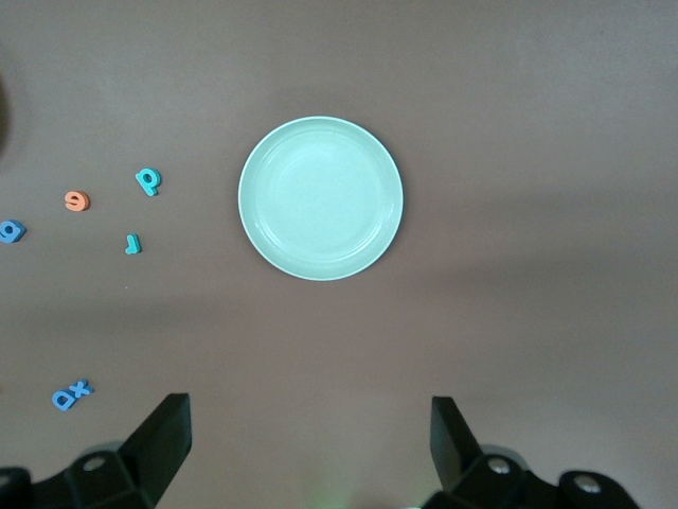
the surface at (438, 485) depth value ... 64.3 cm
the surface at (585, 52) depth value ... 46.1 cm
the surface at (42, 284) depth value ... 56.2 cm
the surface at (375, 132) depth value ... 49.3 cm
the surface at (77, 32) depth value ... 46.9 cm
the surface at (455, 137) depth value ... 49.2 cm
